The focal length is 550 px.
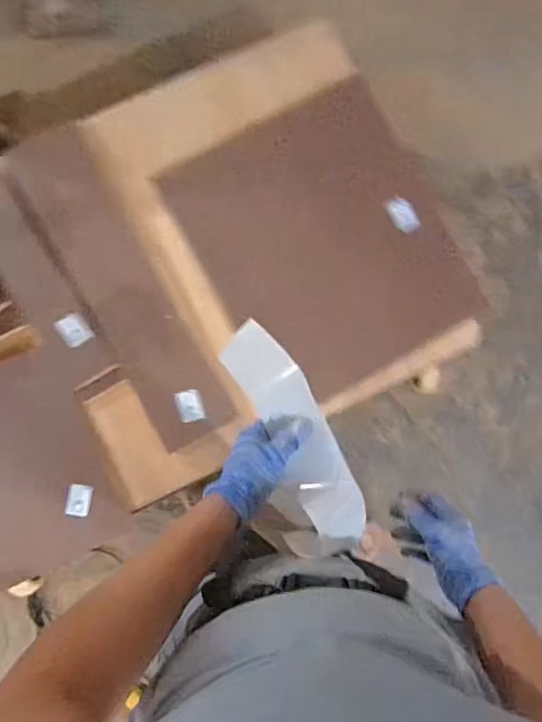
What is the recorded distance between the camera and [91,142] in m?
1.19

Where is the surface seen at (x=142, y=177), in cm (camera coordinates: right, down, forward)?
(-25.0, -34.8, 115.4)

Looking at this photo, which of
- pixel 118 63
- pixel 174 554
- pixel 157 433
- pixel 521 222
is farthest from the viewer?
pixel 118 63

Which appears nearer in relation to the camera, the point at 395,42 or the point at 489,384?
the point at 489,384

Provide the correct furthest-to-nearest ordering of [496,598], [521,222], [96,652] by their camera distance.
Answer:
1. [521,222]
2. [496,598]
3. [96,652]

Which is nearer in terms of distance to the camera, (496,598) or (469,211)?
(496,598)

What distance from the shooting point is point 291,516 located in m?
0.50

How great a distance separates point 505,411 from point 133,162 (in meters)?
0.98

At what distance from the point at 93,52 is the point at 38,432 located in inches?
39.04

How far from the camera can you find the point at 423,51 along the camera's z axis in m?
1.61

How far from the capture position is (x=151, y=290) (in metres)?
1.10

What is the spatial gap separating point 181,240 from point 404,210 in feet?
1.44

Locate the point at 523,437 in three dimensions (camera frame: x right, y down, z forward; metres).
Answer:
(0.602, 0.190, 1.264)

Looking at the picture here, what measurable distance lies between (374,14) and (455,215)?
0.59 metres

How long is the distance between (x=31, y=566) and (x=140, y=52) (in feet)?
4.25

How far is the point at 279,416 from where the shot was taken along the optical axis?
0.55 meters

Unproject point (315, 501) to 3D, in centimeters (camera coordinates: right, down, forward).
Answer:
(4.3, 13.8, 51.1)

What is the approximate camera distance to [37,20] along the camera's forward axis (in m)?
1.44

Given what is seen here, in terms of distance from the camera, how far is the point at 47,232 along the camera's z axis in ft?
3.66

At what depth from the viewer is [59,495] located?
1.13 metres

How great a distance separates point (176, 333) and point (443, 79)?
3.735ft

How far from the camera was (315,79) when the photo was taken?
1221 mm

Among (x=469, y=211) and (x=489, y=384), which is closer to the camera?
(x=489, y=384)
